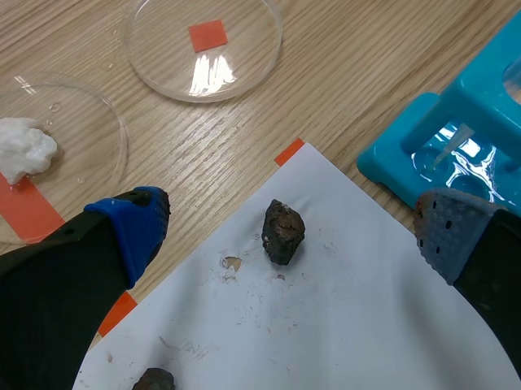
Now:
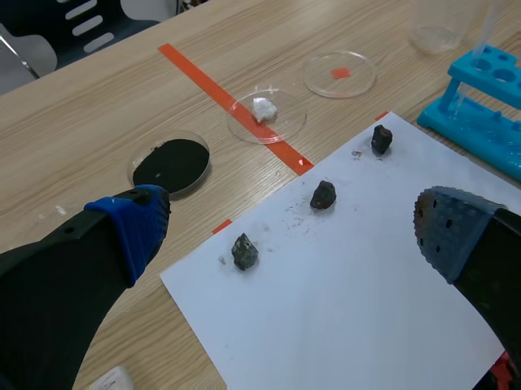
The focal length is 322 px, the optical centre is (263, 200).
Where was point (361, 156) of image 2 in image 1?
[239, 269]
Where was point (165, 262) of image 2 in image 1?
out of view
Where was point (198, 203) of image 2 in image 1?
out of view
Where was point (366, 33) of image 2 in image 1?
out of view
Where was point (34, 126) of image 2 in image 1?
out of view
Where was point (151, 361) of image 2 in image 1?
out of view
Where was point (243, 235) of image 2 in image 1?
out of view
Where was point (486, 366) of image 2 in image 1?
out of view
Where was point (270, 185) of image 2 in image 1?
hidden
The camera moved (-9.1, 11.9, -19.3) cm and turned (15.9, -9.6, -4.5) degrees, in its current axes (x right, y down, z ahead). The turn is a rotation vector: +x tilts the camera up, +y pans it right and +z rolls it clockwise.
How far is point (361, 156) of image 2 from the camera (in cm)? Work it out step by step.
Match in image 1: (239, 269)
Lens distortion: small
Corrected for the turn = (239, 269) rotated by (-15.9, 9.6, 4.5) degrees = (284, 371)
Disparity in y = 371 − 156 = 215 px
Pixels from centre = 371 − 200 = 171 px
Depth = (focal length × move down − pixels from centre × move ahead) ÷ disparity = (322 × 11.9 − 171 × (-19.3)) ÷ 215 = (3831.8 − (-3300.3)) ÷ 215 = 7132.1 ÷ 215 = 33.2 cm
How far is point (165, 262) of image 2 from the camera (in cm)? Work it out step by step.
Match in image 1: out of view, so can't triangulate
Depth by eye ≈ 28.4 cm
